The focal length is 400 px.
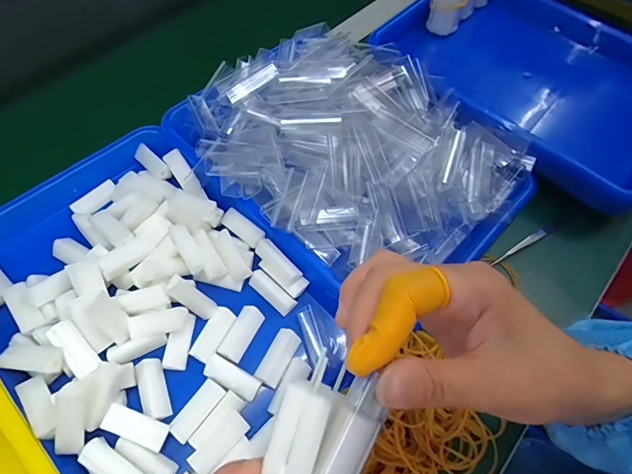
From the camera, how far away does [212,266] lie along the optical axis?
34.1 cm

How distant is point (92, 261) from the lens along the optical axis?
316mm

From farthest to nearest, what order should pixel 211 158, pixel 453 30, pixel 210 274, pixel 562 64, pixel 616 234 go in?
1. pixel 562 64
2. pixel 453 30
3. pixel 616 234
4. pixel 211 158
5. pixel 210 274

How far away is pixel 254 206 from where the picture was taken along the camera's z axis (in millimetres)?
370

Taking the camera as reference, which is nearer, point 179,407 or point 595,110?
point 179,407

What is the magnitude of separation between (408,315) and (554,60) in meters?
0.60

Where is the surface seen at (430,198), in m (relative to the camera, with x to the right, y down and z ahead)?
(0.103, -0.035, 0.372)

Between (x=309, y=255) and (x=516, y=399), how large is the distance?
0.21 m

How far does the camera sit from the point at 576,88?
613mm

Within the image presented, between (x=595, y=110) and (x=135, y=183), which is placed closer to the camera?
(x=135, y=183)

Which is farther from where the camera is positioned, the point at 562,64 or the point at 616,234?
the point at 562,64

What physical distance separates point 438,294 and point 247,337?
0.20 m

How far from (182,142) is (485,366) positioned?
1.138ft

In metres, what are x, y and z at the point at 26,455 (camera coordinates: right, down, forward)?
(-0.191, 0.144, 0.254)

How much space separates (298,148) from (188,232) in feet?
0.41

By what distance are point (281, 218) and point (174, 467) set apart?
211 mm

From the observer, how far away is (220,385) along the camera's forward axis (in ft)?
1.02

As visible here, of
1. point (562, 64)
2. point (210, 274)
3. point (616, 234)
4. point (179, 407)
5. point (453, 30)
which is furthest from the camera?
point (562, 64)

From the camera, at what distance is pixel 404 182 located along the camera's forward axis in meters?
0.36

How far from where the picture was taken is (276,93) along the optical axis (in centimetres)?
39.9

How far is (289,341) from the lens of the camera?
33.2 cm

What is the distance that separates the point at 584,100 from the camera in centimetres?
61.3

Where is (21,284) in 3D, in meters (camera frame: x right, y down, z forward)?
(-0.251, 0.041, 0.327)
